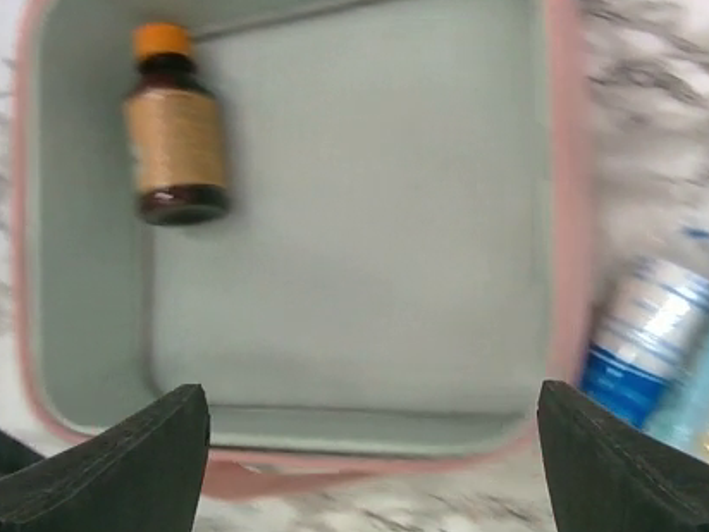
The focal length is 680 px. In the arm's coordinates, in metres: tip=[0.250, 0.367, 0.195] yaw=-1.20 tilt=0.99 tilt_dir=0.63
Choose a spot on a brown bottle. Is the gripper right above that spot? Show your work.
Brown bottle: at (174, 126)
Spot straight below the gripper: (527, 377)
Error right in the picture ≈ -0.161 m
Error up in the picture ≈ 0.125 m
Picture right, in the arm's axes = (cos(yaw), sin(yaw)) = (cos(-1.20), sin(-1.20)) = (0.362, -0.932)
Picture up, in the arm's axes = (-sin(yaw), cos(yaw)) = (0.932, 0.362)
Move = error right · picture right + error up · picture up = -0.161 · (0.362, -0.932) + 0.125 · (0.932, 0.362) = (0.058, 0.195) m
New position = tip + move = (0.250, 0.367) + (0.058, 0.195) = (0.308, 0.562) m
Length of the move = √(0.058² + 0.195²) = 0.203 m
Lined up (within 0.02 m)? 0.203 ≥ 0.02, so no
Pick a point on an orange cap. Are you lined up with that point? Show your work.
Orange cap: at (155, 40)
Spot straight below the gripper: (527, 377)
Error right in the picture ≈ -0.176 m
Error up in the picture ≈ 0.173 m
Picture right, in the arm's axes = (cos(yaw), sin(yaw)) = (cos(-1.20), sin(-1.20)) = (0.362, -0.932)
Picture up, in the arm's axes = (-sin(yaw), cos(yaw)) = (0.932, 0.362)
Move = error right · picture right + error up · picture up = -0.176 · (0.362, -0.932) + 0.173 · (0.932, 0.362) = (0.098, 0.227) m
New position = tip + move = (0.250, 0.367) + (0.098, 0.227) = (0.348, 0.594) m
Length of the move = √(0.098² + 0.227²) = 0.247 m
Lined up (within 0.02 m)? 0.247 ≥ 0.02, so no
